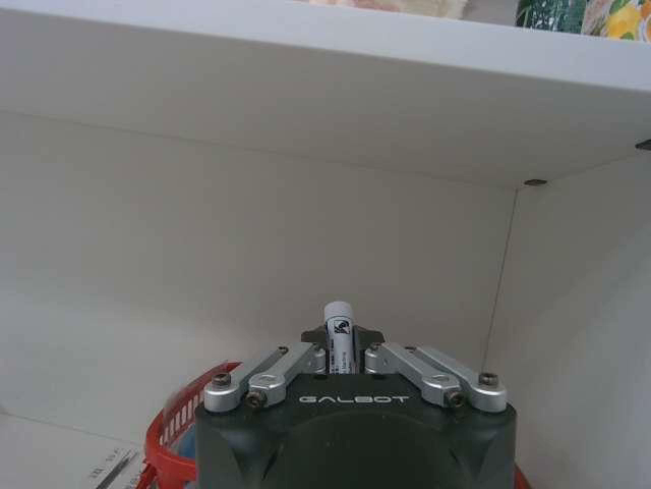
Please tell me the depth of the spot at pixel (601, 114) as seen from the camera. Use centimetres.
17.2 centimeters.
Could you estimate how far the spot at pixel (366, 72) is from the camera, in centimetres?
17.0 centimeters.
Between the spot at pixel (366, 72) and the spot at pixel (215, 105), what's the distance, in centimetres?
12.8 centimeters.
